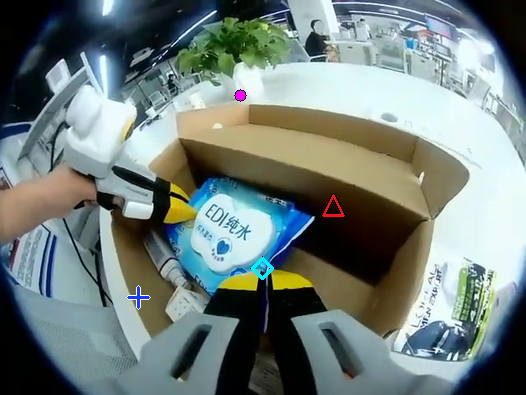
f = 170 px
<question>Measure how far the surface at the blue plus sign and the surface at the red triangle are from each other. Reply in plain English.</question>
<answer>Close to 17.1 centimeters.</answer>
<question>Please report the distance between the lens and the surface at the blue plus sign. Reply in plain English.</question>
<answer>I'd say 9.4 centimeters.</answer>
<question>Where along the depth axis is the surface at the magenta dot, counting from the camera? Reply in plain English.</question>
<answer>Maybe 51.8 centimeters.</answer>
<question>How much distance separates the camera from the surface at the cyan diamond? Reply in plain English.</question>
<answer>About 12.4 centimeters.</answer>
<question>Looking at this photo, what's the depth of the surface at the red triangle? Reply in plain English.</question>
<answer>Close to 11.7 centimeters.</answer>
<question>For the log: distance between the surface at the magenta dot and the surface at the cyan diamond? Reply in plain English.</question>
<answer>About 56.3 centimeters apart.</answer>
